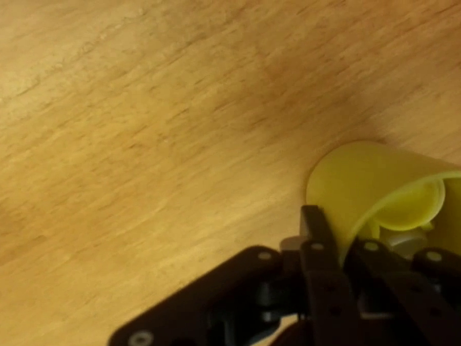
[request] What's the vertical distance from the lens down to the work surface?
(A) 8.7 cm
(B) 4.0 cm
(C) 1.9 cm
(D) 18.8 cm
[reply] D
